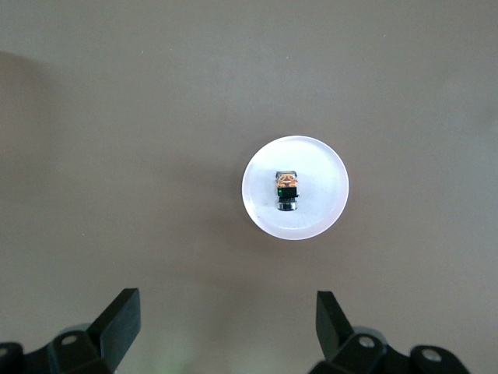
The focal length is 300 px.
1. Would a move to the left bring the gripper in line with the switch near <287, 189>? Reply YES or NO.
NO
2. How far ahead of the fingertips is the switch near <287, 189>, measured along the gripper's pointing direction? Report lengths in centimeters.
35.0 centimetres
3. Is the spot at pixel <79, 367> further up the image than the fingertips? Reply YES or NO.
NO
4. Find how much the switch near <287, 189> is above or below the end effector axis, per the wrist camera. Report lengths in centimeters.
1.7 centimetres up
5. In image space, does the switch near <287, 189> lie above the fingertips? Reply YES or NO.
YES
